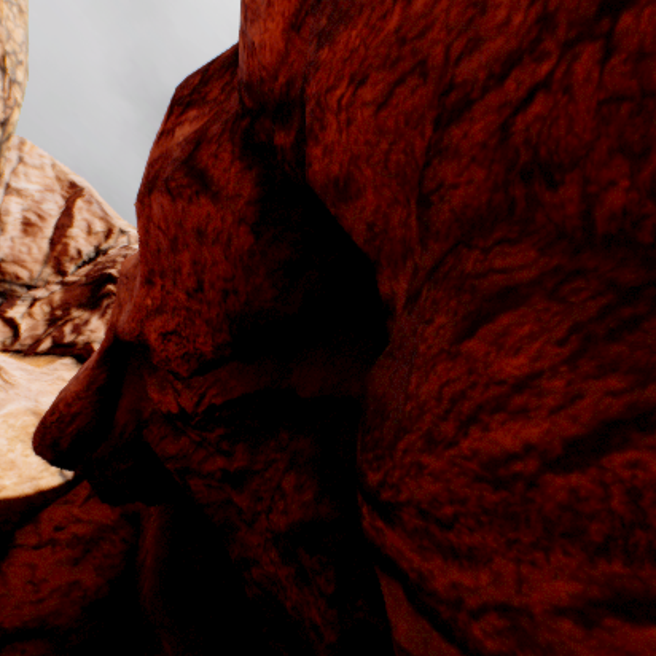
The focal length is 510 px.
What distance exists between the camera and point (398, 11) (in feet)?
9.10

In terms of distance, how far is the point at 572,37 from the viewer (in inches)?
76.8

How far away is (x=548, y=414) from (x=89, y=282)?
26.3 m

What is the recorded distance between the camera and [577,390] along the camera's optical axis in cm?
194

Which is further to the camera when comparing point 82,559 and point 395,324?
point 82,559

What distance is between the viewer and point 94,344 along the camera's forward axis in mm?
21501

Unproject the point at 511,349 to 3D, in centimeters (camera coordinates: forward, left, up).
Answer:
(221, -76, -10)

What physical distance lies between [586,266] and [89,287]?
26.0m

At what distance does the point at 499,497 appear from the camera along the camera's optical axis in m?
2.22

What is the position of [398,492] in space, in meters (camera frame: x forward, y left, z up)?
(2.59, -0.36, -0.85)

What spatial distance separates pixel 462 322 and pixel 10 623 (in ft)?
54.0

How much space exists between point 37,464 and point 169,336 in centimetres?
1408

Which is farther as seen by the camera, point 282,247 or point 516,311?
point 282,247

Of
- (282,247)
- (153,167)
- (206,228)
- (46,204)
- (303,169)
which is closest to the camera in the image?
(303,169)

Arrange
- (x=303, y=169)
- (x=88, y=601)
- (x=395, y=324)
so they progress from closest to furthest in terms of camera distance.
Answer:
(x=395, y=324)
(x=303, y=169)
(x=88, y=601)

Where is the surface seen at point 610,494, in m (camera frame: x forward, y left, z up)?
(1.81, -0.97, -0.58)

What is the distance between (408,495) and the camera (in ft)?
8.38

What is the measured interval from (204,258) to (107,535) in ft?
46.7

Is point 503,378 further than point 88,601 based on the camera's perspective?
No

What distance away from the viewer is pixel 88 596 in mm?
14072

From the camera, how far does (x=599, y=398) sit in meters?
1.88

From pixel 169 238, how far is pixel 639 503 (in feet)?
16.9

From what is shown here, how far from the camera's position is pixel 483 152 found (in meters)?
2.49
